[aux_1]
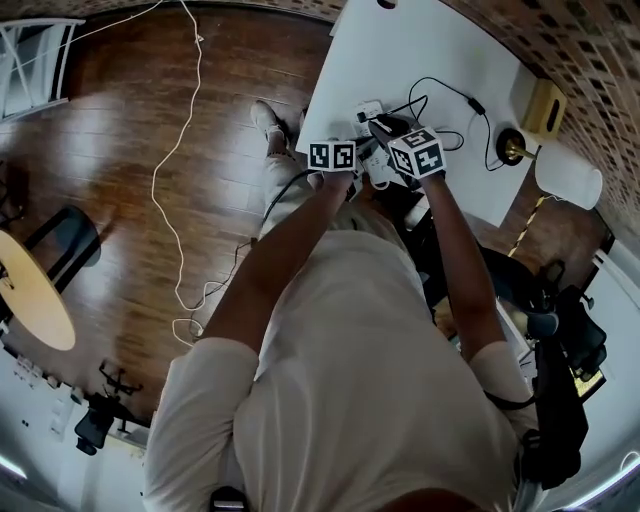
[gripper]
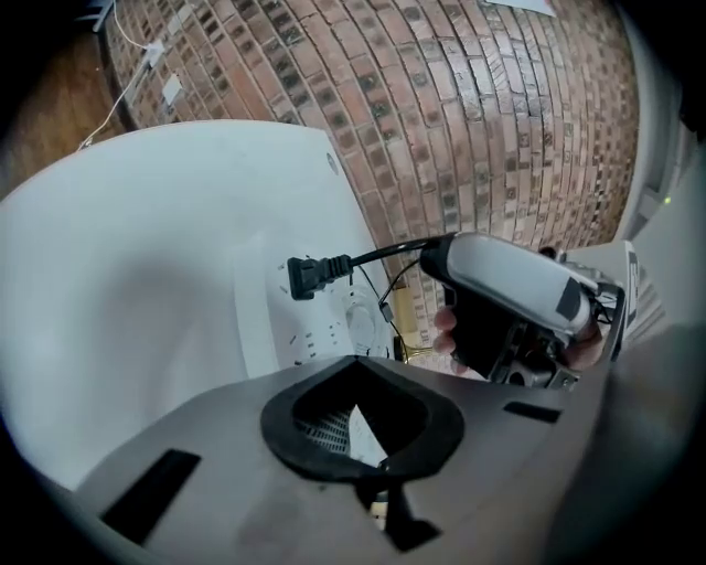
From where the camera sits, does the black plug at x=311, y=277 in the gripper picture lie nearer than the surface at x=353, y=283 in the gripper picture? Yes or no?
yes

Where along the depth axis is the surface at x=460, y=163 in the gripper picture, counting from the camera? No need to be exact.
39 centimetres

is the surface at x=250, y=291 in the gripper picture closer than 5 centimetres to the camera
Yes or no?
no

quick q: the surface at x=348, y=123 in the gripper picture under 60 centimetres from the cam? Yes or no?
yes

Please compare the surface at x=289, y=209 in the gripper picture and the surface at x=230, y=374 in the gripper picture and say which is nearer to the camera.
the surface at x=230, y=374 in the gripper picture

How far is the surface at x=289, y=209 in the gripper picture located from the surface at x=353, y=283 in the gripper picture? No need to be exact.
17 centimetres

